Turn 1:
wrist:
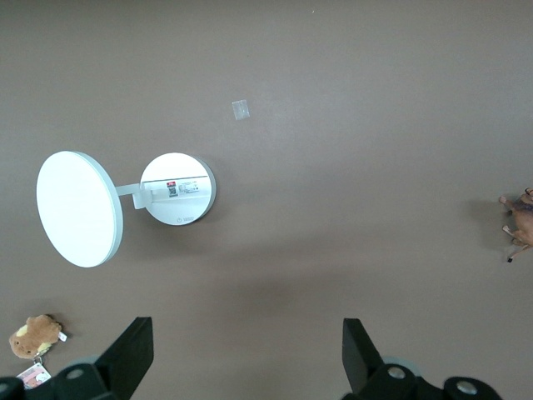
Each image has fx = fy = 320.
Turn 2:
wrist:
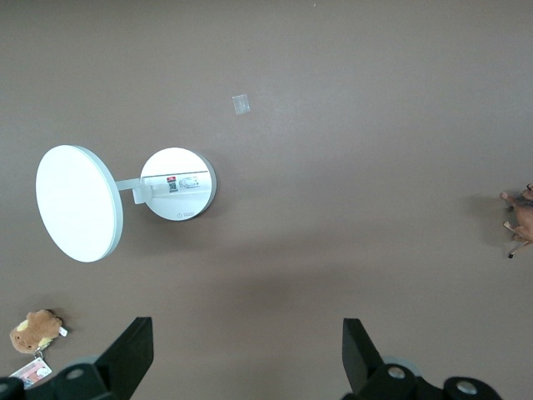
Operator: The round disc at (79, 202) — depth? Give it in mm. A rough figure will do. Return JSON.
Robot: {"answer_mm": 312}
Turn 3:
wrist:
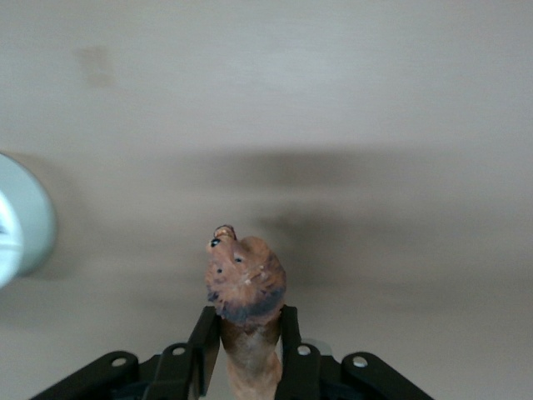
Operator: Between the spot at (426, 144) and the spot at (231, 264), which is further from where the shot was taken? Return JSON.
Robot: {"answer": "spot at (426, 144)"}
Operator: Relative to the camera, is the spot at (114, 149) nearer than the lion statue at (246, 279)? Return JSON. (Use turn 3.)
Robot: {"answer": false}
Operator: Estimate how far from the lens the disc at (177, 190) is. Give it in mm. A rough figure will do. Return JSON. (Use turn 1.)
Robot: {"answer_mm": 528}
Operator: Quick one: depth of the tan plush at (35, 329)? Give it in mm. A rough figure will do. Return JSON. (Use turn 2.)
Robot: {"answer_mm": 560}
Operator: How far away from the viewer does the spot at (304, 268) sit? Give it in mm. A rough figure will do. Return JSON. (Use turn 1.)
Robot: {"answer_mm": 558}
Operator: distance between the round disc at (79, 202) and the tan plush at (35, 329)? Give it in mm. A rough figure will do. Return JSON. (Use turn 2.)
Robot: {"answer_mm": 401}
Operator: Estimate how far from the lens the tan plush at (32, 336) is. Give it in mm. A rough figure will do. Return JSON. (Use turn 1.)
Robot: {"answer_mm": 558}
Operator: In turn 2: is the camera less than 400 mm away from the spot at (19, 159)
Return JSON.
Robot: {"answer": false}
